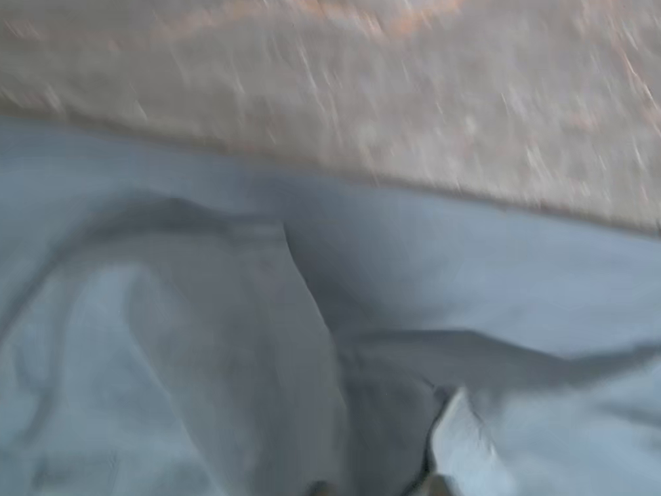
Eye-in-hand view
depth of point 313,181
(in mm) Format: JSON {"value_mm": 224}
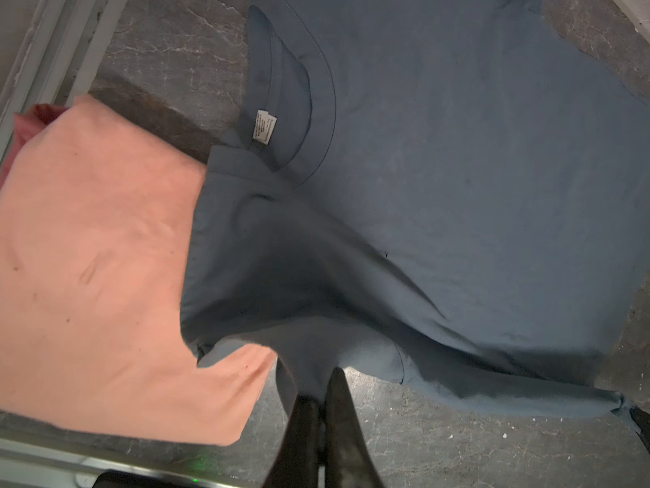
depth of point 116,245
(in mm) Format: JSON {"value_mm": 210}
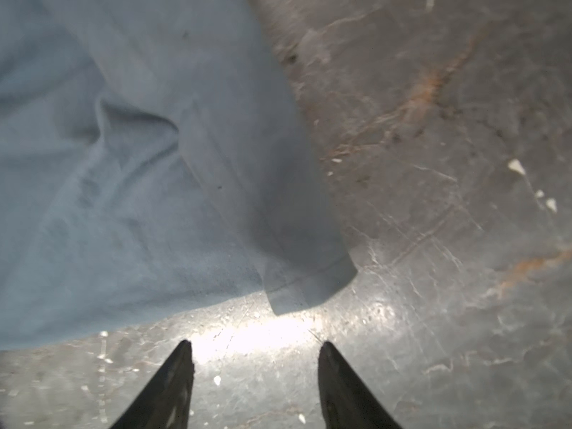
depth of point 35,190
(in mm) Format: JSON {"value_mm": 137}
